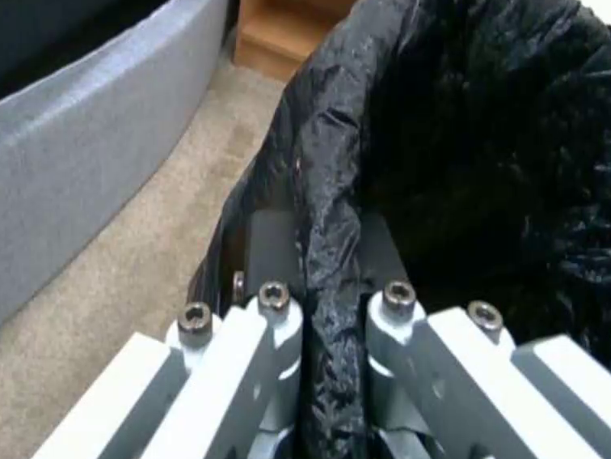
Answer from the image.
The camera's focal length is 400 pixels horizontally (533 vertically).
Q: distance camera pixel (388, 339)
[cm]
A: 8.9 cm, roughly.
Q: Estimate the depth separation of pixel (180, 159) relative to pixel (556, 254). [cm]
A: Pixel (180, 159) sits 47.3 cm further back.
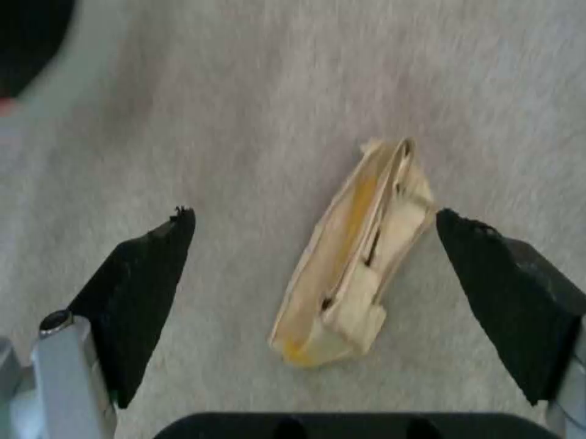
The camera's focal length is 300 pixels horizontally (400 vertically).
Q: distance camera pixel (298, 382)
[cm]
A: 27.9 cm, roughly.
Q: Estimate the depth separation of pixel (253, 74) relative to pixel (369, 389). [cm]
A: Pixel (253, 74) sits 6.4 cm further back.
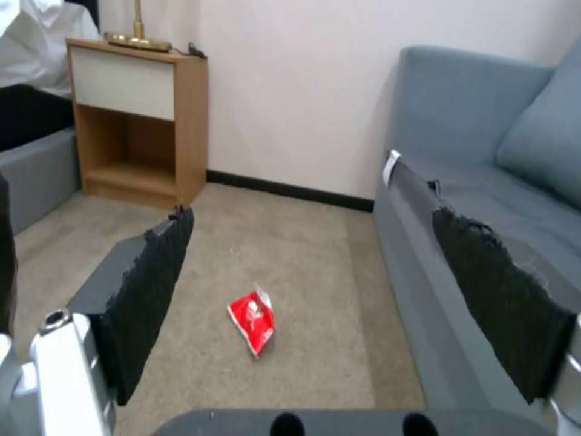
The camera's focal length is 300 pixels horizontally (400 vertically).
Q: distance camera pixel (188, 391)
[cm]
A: 59.5 cm, roughly.
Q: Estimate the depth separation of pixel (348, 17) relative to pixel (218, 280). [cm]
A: Pixel (348, 17) sits 33.1 cm further back.
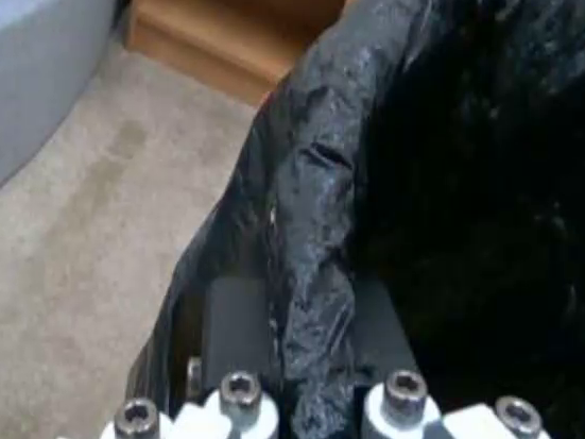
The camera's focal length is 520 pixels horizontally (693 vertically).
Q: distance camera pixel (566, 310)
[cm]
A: 22.8 cm, roughly.
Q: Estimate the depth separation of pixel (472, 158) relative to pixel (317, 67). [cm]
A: Pixel (472, 158) sits 6.5 cm further back.
